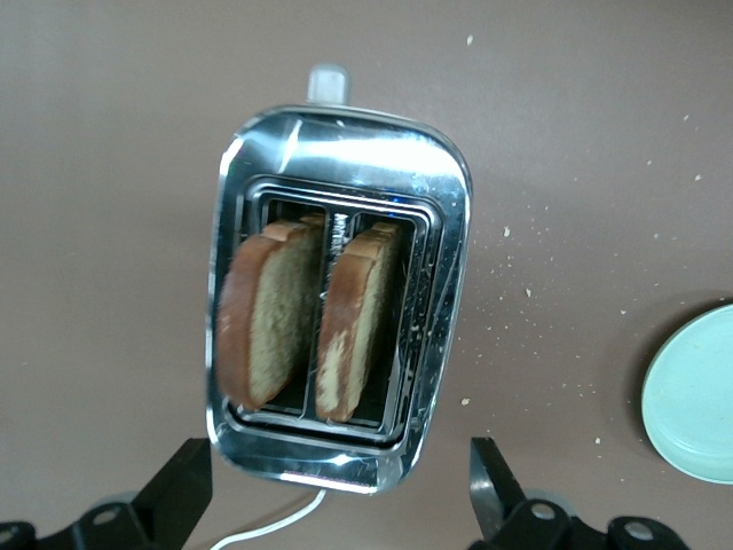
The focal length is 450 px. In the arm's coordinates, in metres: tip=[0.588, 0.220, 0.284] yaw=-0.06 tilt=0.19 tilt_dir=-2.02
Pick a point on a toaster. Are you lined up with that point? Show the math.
Toaster: at (435, 171)
Going straight down, the gripper lands at: (361, 359)
Gap right in the picture: about 0.040 m
Gap up in the picture: about 0.097 m
Picture right, in the arm's axes = (cos(yaw), sin(yaw)) = (cos(-0.06), sin(-0.06)) = (0.998, -0.060)
Picture up, in the arm's axes = (-sin(yaw), cos(yaw)) = (0.060, 0.998)
Move = gap right * picture right + gap up * picture up = 0.040 * (0.998, -0.060) + 0.097 * (0.060, 0.998) = (0.046, 0.094) m
Target = tip + move = (0.588, 0.220) + (0.046, 0.094) = (0.634, 0.314) m
Distance to move = sqrt(0.046^2 + 0.094^2) = 0.105 m
Lined up (within 0.02 m)? 0.105 >= 0.02, so no
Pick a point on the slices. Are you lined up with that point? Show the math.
Slices: at (275, 311)
Going straight down, the gripper lands at: (361, 359)
Gap right in the picture: about -0.050 m
Gap up in the picture: about 0.021 m
Picture right, in the arm's axes = (cos(yaw), sin(yaw)) = (cos(-0.06), sin(-0.06)) = (0.998, -0.060)
Picture up, in the arm's axes = (-sin(yaw), cos(yaw)) = (0.060, 0.998)
Move = gap right * picture right + gap up * picture up = -0.050 * (0.998, -0.060) + 0.021 * (0.060, 0.998) = (-0.049, 0.024) m
Target = tip + move = (0.588, 0.220) + (-0.049, 0.024) = (0.539, 0.244) m
Distance to move = sqrt((-0.049)^2 + 0.024^2) = 0.055 m
Lined up (within 0.02 m)? 0.055 >= 0.02, so no
